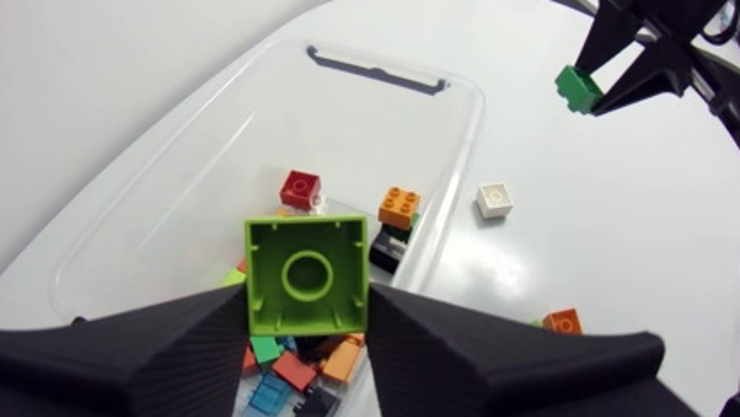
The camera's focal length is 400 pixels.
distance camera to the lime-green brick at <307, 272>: 107 mm
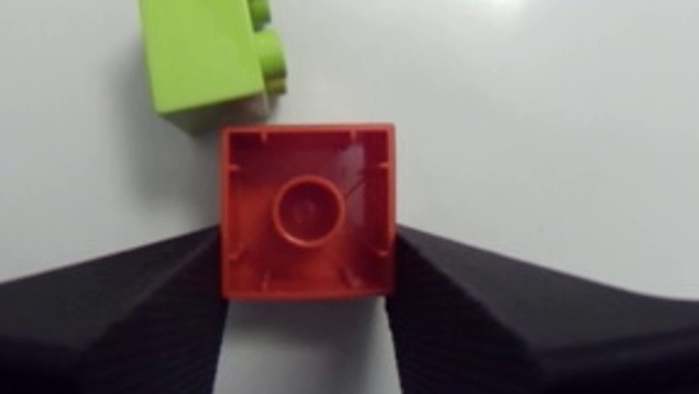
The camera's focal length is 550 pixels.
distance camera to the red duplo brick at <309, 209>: 102 mm
